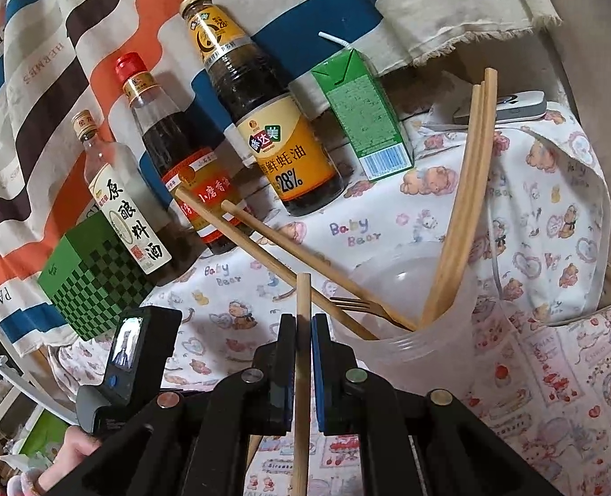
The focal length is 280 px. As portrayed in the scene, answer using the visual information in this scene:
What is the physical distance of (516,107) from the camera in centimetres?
15.7

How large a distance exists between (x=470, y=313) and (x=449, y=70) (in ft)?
0.931

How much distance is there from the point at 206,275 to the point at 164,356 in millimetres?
103

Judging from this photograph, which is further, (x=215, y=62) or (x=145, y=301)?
(x=145, y=301)

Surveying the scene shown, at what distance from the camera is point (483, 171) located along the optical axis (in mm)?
126

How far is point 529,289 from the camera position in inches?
8.38

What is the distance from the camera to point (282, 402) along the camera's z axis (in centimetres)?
6.7

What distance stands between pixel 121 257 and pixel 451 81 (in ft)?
1.517

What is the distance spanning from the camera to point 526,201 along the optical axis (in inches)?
6.97

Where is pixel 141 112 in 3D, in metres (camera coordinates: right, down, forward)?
(-0.173, -0.145, 0.227)

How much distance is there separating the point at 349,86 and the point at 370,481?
0.736 ft

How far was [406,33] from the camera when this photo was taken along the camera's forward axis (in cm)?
13.0

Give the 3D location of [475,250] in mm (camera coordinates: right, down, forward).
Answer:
(156, 1, 216)

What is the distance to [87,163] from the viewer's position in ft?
0.817

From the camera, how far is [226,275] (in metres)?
0.255

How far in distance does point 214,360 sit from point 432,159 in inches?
13.14

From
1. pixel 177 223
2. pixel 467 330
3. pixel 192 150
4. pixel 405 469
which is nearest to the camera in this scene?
pixel 405 469

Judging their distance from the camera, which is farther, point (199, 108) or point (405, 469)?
point (199, 108)

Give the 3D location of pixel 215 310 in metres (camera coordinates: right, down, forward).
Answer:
(-0.096, 0.067, 0.277)

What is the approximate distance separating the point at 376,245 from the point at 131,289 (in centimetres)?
29.6

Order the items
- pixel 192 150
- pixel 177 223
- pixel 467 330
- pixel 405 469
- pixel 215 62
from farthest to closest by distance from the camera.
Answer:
pixel 177 223
pixel 192 150
pixel 215 62
pixel 467 330
pixel 405 469

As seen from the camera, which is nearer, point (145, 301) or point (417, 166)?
point (417, 166)

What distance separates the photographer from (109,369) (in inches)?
6.66
